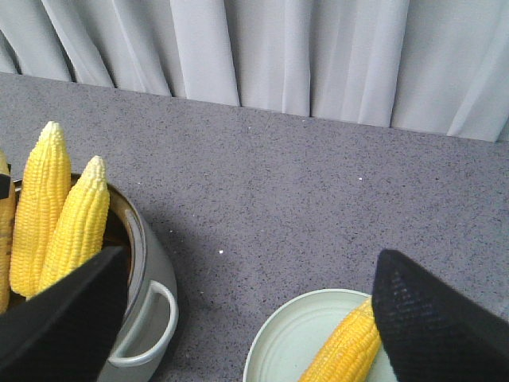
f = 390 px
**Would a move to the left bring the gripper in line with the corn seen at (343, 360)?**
no

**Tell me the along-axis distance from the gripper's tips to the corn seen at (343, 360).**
18.5 cm

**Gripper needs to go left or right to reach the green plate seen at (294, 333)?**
right

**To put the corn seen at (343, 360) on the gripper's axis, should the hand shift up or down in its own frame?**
down

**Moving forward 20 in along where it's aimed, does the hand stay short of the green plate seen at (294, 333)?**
no

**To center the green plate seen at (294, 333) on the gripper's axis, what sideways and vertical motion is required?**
4.6 cm to the right; 24.1 cm down

